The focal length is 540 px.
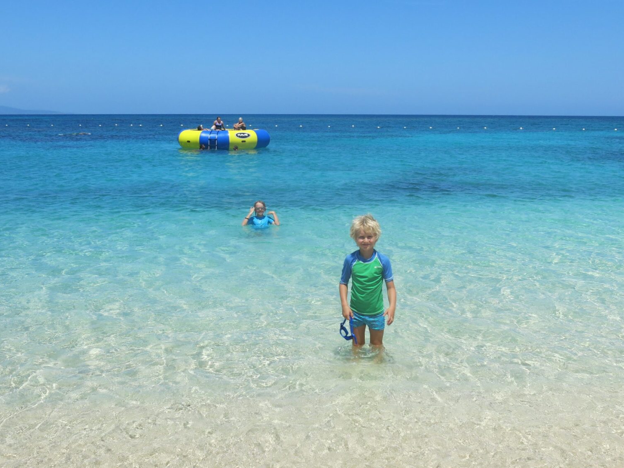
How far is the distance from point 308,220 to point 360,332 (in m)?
6.50

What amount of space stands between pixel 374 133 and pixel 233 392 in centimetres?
5470

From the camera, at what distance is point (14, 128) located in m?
59.3

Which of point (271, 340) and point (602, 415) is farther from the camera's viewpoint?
point (271, 340)

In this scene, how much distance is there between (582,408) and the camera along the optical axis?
4161 millimetres

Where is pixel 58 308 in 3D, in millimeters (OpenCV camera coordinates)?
(-2897, 852, 6130)

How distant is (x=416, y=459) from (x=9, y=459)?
2.67 metres

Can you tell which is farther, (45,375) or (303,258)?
(303,258)

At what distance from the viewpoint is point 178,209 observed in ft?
40.5

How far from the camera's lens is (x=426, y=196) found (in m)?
14.6

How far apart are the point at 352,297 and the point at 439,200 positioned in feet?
32.7

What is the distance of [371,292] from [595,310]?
3.25 m

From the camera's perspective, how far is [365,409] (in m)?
4.14

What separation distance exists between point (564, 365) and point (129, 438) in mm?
3709

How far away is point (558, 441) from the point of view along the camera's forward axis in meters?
3.73

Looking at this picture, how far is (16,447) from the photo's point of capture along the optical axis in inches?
143

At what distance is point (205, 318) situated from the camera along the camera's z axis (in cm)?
596

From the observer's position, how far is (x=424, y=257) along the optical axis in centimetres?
838

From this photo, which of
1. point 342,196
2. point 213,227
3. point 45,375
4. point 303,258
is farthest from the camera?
point 342,196

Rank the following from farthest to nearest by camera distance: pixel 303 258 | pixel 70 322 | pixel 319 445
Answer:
pixel 303 258
pixel 70 322
pixel 319 445

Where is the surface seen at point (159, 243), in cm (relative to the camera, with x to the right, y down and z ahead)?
(-257, 16, 910)

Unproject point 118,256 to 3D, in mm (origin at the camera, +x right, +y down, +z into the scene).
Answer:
(-2994, 344, 8328)

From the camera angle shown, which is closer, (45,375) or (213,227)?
(45,375)
